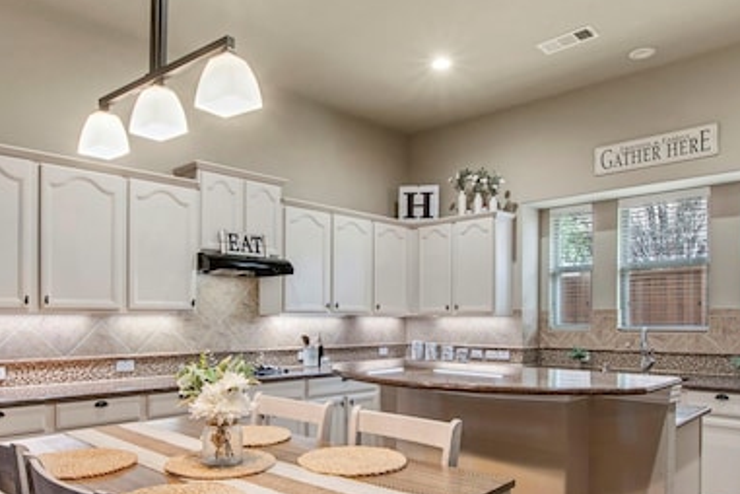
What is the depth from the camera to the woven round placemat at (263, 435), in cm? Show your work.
Edge pixels: (241, 435), (292, 435)
Real size across the line of sight ≈ 19.8 cm
Size in the image = 292 − 241 = 51 px
Focal length ≈ 570 px
Distance = focal length × real size ÷ size in the image = 570 × 19.8 ÷ 51 = 221.3 cm
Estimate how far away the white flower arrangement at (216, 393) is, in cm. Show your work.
Edge pixels: (176, 381), (257, 381)
Real size across the line of sight ≈ 25.3 cm
Size in the image = 257 − 176 = 81 px
Distance = focal length × real size ÷ size in the image = 570 × 25.3 ÷ 81 = 178.0 cm
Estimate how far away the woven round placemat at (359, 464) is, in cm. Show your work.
Edge pixels: (297, 461), (407, 461)
Real size across the line of sight ≈ 36.4 cm
Size in the image = 407 − 297 = 110 px
Distance = focal length × real size ÷ size in the image = 570 × 36.4 ÷ 110 = 188.6 cm
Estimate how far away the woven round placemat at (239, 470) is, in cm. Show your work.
Edge pixels: (163, 470), (276, 461)
Real size across the line of sight ≈ 35.9 cm
Size in the image = √((276 − 163)² + (470 − 461)²) = 113 px
Distance = focal length × real size ÷ size in the image = 570 × 35.9 ÷ 113 = 181.1 cm
